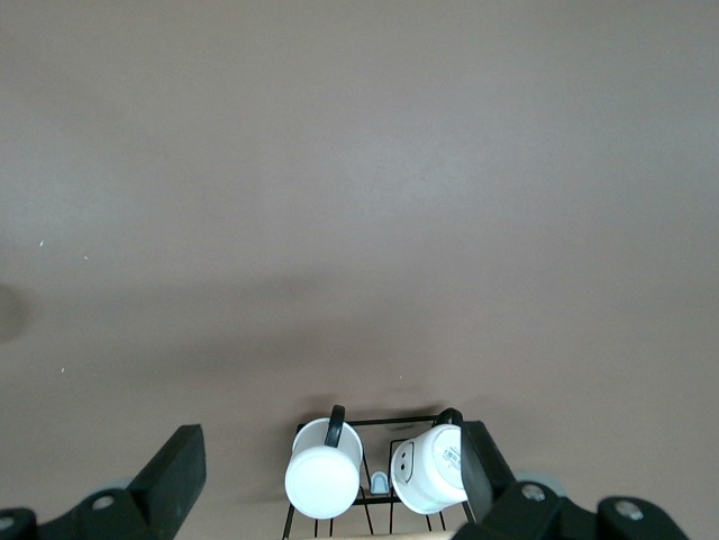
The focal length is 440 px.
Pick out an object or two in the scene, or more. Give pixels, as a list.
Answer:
- mug rack (366,501)

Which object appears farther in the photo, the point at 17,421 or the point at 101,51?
the point at 17,421

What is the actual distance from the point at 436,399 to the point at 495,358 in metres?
0.11

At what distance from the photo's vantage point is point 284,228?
612mm

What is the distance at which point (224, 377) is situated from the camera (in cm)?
64.0

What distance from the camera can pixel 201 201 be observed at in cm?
60.6

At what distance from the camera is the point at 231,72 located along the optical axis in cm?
58.2

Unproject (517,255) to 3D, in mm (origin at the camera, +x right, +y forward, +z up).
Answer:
(221, 620, 23)

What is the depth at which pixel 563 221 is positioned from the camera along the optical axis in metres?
0.61

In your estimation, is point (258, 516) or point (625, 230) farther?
point (258, 516)

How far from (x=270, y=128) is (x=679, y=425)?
0.75 m

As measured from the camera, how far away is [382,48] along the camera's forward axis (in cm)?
58.0

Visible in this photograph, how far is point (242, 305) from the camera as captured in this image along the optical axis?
626 millimetres

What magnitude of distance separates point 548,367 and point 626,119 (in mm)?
366

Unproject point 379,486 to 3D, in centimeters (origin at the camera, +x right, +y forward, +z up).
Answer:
(2.0, 52.7, -26.1)

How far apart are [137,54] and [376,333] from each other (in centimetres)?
50.2

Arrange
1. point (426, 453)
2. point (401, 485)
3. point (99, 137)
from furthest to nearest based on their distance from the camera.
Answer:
point (99, 137), point (401, 485), point (426, 453)

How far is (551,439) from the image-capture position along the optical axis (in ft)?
2.16
